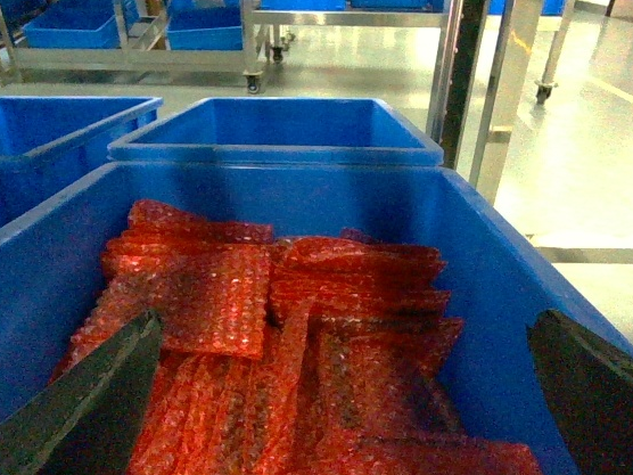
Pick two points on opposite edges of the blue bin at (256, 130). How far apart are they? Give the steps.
Real size ≈ 35.0 cm
Edge pixels: (144, 128), (423, 133)
Size in pixels = √((423 - 144)² + (133 - 128)²) = 279 px
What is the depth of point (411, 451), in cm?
22.7
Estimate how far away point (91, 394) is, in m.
0.072
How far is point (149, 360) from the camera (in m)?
0.093
